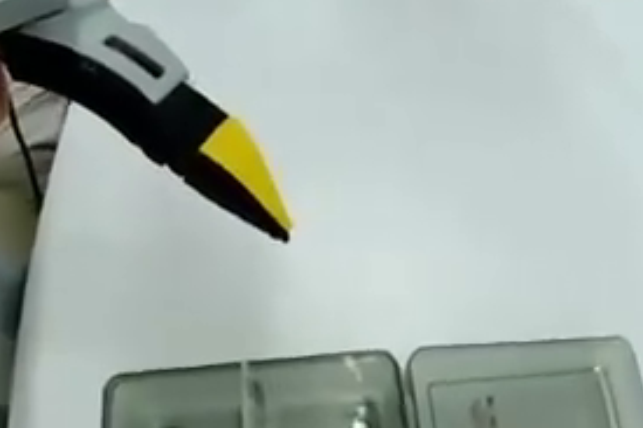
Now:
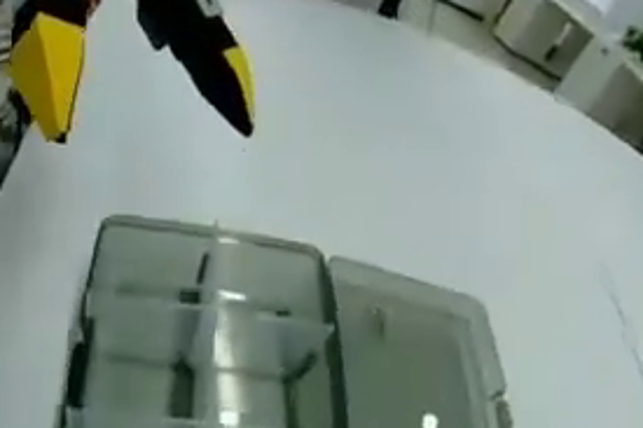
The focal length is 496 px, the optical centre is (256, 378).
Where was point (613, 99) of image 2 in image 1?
out of view
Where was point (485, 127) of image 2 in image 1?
[581, 37]
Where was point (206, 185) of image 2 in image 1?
[255, 246]
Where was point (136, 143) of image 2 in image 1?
[164, 210]
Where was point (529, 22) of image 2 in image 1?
out of view
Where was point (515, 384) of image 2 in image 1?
out of view
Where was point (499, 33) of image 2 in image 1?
out of view
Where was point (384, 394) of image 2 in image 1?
out of view
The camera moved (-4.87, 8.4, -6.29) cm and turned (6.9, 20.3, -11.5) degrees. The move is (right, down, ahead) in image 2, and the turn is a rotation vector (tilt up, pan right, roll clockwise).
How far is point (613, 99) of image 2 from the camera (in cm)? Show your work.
In image 1: out of view, so can't triangulate
Estimated depth ~ 248.1 cm
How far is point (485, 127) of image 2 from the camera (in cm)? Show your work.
In image 1: (581, 37)
Lens distortion: too large to triangulate
Estimated depth ~ 51.3 cm
